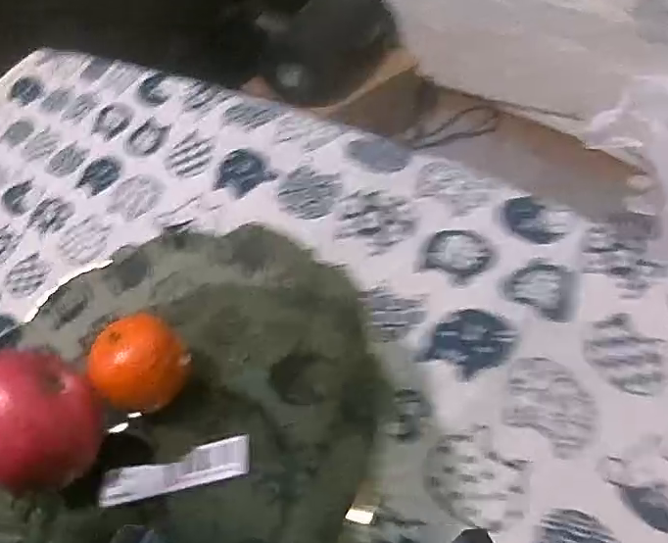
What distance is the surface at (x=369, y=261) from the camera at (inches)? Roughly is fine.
I'd say 12 in.
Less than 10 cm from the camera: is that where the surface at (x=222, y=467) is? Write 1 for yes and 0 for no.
0
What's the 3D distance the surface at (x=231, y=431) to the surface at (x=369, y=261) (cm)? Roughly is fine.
Approximately 11 cm.
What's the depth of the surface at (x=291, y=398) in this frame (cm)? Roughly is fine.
Around 27 cm.
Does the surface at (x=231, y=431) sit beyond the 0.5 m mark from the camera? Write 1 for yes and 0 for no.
0
